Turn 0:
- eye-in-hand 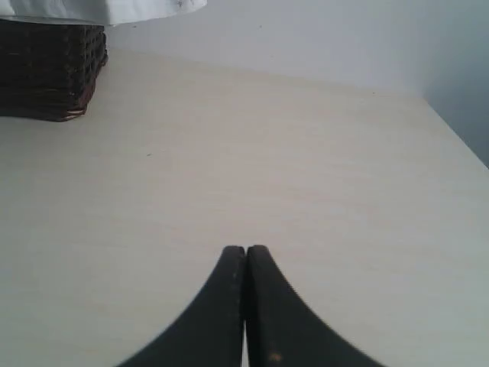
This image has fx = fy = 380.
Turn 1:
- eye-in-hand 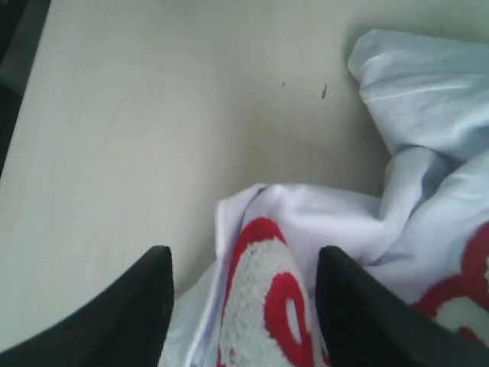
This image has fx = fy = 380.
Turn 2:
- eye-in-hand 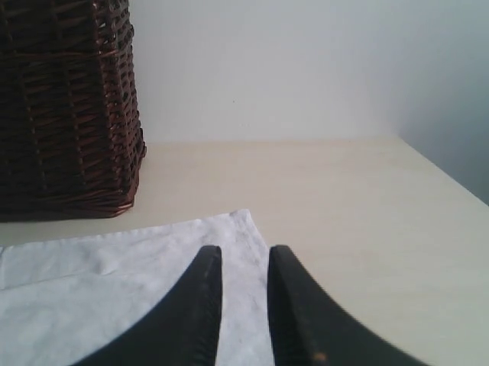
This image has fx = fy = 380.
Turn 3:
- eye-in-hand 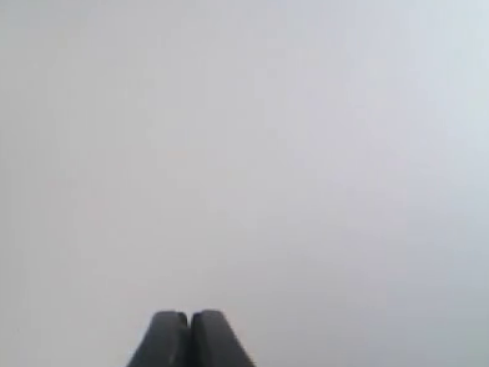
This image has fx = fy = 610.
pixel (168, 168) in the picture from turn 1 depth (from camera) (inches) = 9.9
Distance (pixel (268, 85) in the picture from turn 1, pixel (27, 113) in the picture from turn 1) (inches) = 6.6
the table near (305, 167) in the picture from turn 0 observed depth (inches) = 18.2
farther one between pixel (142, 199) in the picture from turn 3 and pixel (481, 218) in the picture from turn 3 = pixel (481, 218) in the picture from turn 3
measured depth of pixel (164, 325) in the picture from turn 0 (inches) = 10.6
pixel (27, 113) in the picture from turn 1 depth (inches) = 10.0
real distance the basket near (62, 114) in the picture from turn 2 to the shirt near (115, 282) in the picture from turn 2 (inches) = 7.5
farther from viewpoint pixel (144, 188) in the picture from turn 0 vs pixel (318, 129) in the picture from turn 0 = pixel (318, 129) in the picture from turn 0
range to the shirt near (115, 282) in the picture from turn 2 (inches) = 14.8
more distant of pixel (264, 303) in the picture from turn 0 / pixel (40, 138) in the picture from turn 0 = pixel (40, 138) in the picture from turn 0
